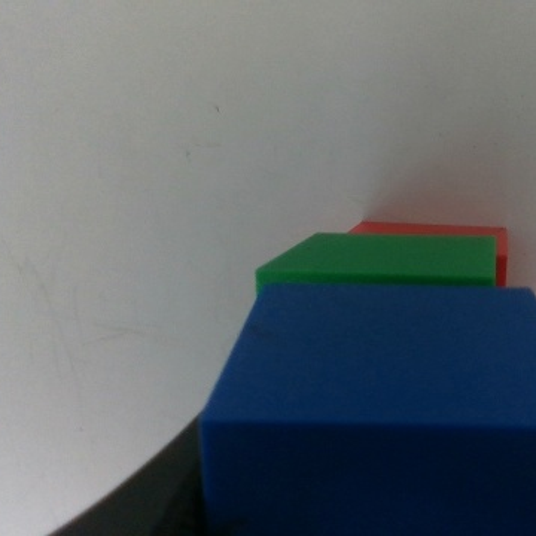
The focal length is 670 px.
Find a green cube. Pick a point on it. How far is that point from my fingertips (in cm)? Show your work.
Where the fingertips would meet: pixel (390, 453), depth ≈ 11.9 cm
Green cube: pixel (381, 261), depth ≈ 15.8 cm
Forward = object depth - fingertip depth = 15.8 - 11.9 = 3.9 cm
Right of the fingertips ≈ 0.0 cm
Down from the fingertips ≈ -3.4 cm
Straight-line distance = sqrt(forward^2 + right^2 + down^2) = sqrt(3.9^2 + 0.0^2 + (-3.4)^2) = 5.2 cm
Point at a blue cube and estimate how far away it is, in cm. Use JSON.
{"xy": [413, 401], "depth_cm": 9.0}
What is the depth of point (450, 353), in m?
0.105
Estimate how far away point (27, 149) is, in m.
0.247
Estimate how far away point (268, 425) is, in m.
0.083
